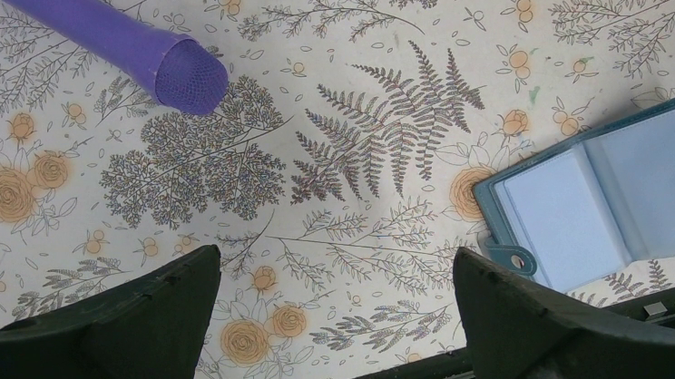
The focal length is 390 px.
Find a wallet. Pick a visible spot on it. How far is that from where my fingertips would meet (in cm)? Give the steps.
Where the fingertips would meet: at (333, 254), depth ≈ 14.9 cm
Wallet: at (608, 203), depth ≈ 27.3 cm
Forward = object depth − fingertip depth = 27.3 − 14.9 = 12.4 cm
Right of the fingertips ≈ 19.2 cm
Down from the fingertips ≈ -2.0 cm
Straight-line distance = √(forward² + right² + down²) = √(12.4² + 19.2² + (-2.0)²) = 22.9 cm
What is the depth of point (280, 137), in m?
0.289
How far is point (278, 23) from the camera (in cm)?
27.9
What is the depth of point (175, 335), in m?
0.108
